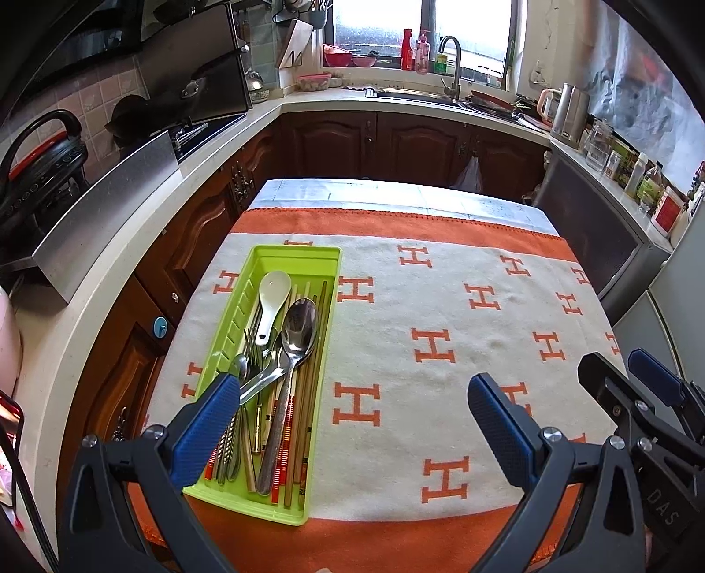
Question: Estimate depth: the cloth at (441, 309). Roughly is fine. Tell me briefly.
Answer: Roughly 33 centimeters.

Question: Roughly how far is the cloth at (441, 309) from the spot at pixel (274, 489) in the actual scene? Roughly is fine. Tell me briefly.
Answer: ~28 centimeters

Question: Tell me the distance between the camera and the spot at pixel (456, 165). Roughly is fine. Tell me briefly.
Answer: 94 centimeters.

